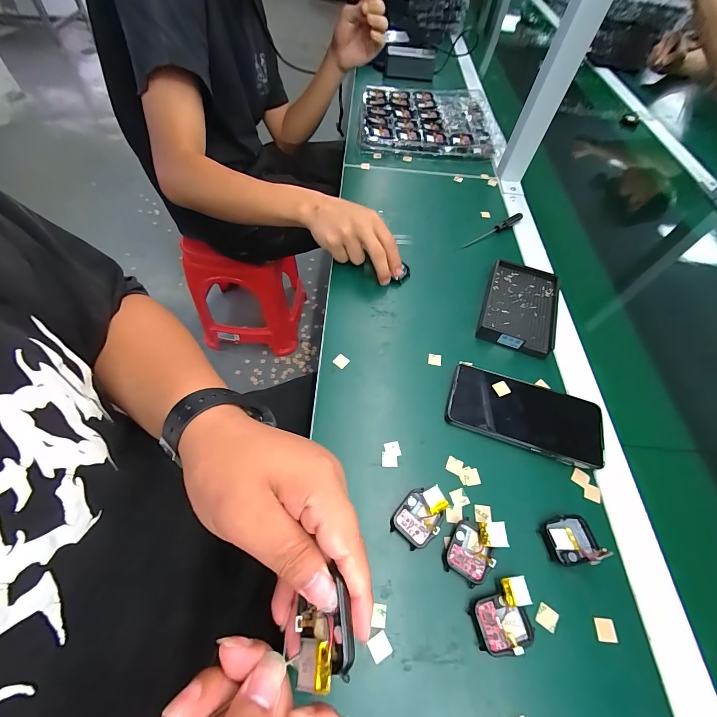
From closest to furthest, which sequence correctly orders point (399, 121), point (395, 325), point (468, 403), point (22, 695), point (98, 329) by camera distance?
1. point (22, 695)
2. point (98, 329)
3. point (468, 403)
4. point (395, 325)
5. point (399, 121)

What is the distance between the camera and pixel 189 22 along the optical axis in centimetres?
45.8

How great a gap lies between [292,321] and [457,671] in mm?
1053

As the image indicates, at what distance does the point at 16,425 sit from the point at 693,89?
186.6 cm

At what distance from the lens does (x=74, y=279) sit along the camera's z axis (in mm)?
248

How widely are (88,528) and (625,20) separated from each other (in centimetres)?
175.3

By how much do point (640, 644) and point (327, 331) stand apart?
1.361ft

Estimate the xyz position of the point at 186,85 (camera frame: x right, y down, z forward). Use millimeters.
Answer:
(-251, -399, 473)

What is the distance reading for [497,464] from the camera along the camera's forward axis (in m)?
0.335

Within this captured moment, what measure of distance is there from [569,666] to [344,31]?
3.247 ft

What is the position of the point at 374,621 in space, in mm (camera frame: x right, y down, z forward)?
(13, 215, 265)

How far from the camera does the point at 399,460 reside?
0.335 meters

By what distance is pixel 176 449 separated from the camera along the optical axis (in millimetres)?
203

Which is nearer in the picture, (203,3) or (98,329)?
(98,329)

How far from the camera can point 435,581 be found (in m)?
0.282

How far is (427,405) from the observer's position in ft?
1.209

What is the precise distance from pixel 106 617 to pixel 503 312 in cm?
48.3

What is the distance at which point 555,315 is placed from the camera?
0.427 metres

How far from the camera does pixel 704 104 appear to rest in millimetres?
1106

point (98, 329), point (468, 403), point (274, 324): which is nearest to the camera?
point (98, 329)

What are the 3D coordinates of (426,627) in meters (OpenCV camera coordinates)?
(0.056, 0.222, 0.266)

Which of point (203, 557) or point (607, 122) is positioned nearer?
point (203, 557)
